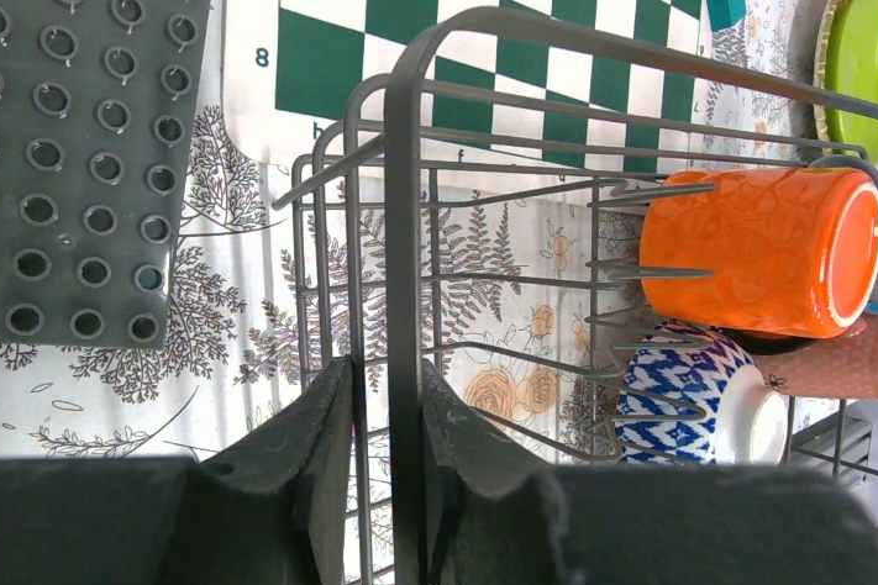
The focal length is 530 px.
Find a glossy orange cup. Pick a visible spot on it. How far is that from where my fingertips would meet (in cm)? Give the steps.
Where the fingertips would meet: at (382, 368), depth ≈ 14.9 cm
Glossy orange cup: at (782, 228), depth ≈ 24.7 cm
Forward = object depth - fingertip depth = 24.7 - 14.9 = 9.8 cm
Right of the fingertips ≈ 18.6 cm
Down from the fingertips ≈ -5.3 cm
Total distance = √(forward² + right² + down²) = √(9.8² + 18.6² + (-5.3)²) = 21.7 cm
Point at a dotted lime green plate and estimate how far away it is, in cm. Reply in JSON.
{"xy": [855, 73], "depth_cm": 45.9}
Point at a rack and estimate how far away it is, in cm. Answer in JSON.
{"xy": [621, 190], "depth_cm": 30.0}
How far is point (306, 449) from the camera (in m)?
0.081
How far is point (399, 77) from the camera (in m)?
0.097
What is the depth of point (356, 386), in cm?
13.8
